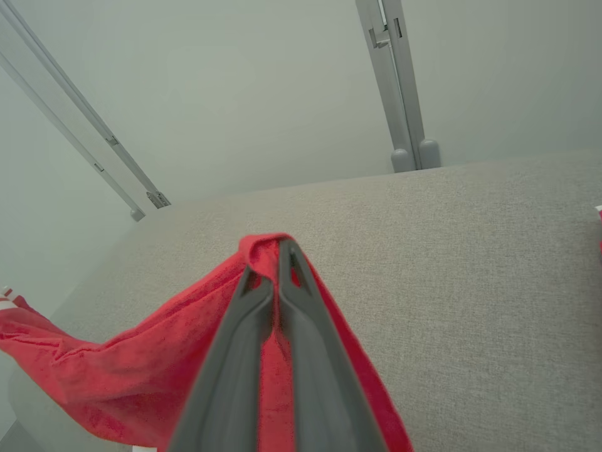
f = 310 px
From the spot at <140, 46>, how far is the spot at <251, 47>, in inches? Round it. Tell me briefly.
Just about 12 inches.

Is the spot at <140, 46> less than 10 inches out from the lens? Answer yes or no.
no

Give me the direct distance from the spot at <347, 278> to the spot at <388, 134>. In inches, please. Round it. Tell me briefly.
Approximately 18 inches.

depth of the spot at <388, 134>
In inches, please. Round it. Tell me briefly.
It's 28 inches away.

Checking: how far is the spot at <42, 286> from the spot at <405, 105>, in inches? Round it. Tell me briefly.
Looks like 44 inches.

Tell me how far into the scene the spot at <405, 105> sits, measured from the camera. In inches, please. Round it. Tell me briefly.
That's 26 inches.

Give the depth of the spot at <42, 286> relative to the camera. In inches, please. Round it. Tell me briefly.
The depth is 34 inches.

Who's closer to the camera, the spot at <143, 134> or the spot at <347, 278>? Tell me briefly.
The spot at <347, 278>.

